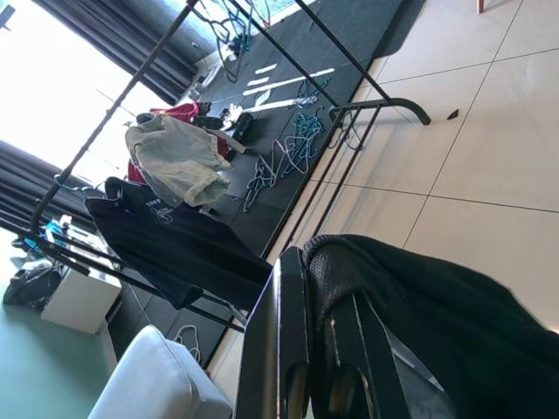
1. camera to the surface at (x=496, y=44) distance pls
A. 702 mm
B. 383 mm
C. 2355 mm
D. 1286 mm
D.
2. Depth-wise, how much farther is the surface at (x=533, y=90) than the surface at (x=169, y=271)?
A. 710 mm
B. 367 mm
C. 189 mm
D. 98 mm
C.
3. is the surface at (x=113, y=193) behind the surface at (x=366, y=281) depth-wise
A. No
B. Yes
B.
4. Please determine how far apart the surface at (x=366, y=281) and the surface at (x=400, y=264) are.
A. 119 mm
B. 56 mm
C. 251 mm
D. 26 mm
D.
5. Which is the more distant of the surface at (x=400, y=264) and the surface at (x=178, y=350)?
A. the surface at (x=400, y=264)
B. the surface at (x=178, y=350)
B.
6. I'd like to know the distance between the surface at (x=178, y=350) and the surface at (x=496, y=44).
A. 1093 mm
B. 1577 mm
B.
